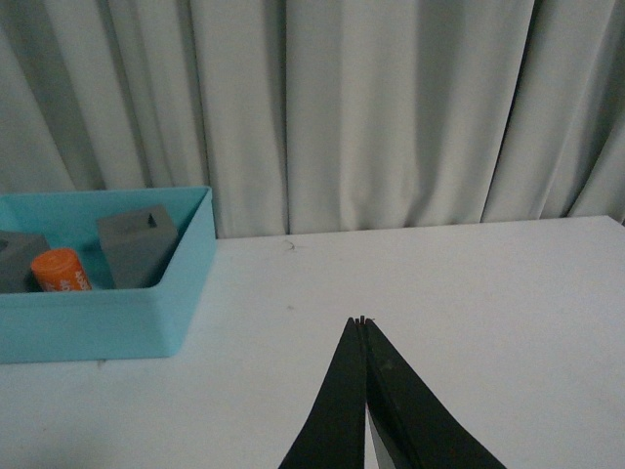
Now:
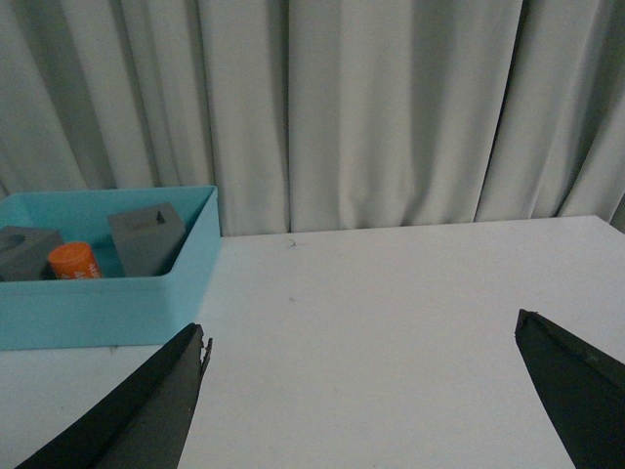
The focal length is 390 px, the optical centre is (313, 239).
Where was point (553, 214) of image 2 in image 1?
[563, 214]
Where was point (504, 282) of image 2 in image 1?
[514, 288]
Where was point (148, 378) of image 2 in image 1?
on the gripper
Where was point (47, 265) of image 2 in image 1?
[30, 273]
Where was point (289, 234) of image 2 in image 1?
[288, 236]
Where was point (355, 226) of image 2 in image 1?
[357, 227]
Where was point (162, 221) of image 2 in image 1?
[153, 224]
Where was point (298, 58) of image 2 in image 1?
[296, 50]
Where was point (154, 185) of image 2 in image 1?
[146, 185]
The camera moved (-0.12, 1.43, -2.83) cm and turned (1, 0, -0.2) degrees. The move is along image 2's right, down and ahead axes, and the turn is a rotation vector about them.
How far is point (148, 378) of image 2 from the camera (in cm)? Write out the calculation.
In image 1: it moves with the camera, so can't triangulate
Depth by eye ≈ 7.7 cm
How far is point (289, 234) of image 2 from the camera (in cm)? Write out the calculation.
In image 1: (288, 236)
Lens distortion: small
Without the rotation = (288, 236) rotated by (-1, 0, 0.2) degrees = (288, 243)
Shift in y = 243 - 234 = 9 px, too small to triangulate
Depth by eye ≈ 66.2 cm
